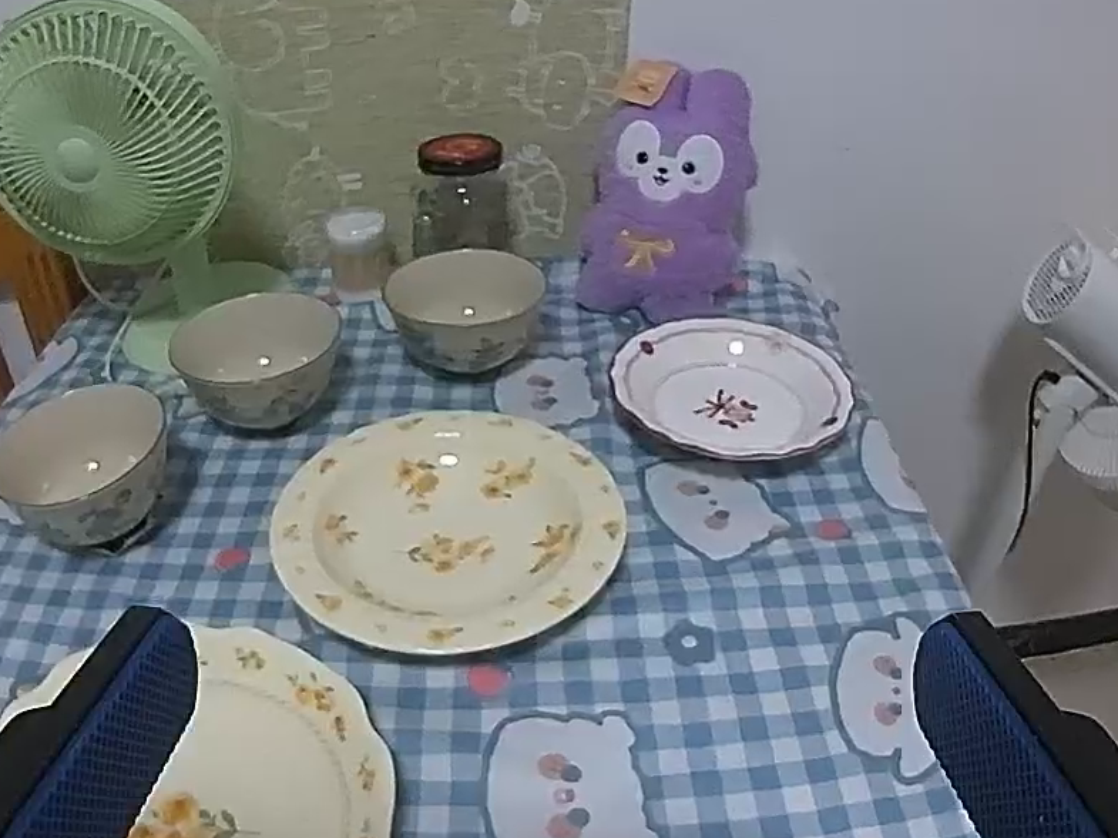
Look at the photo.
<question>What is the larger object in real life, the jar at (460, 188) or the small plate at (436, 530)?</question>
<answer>The small plate.</answer>
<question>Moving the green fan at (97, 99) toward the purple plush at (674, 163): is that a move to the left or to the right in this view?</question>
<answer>Right.</answer>
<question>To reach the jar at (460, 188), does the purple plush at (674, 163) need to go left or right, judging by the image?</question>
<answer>Left.</answer>
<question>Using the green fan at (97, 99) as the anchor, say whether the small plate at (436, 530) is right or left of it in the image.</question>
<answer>Right.</answer>
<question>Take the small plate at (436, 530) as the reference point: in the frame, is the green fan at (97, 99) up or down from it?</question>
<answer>Up.</answer>
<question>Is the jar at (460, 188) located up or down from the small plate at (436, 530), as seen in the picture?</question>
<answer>Up.</answer>
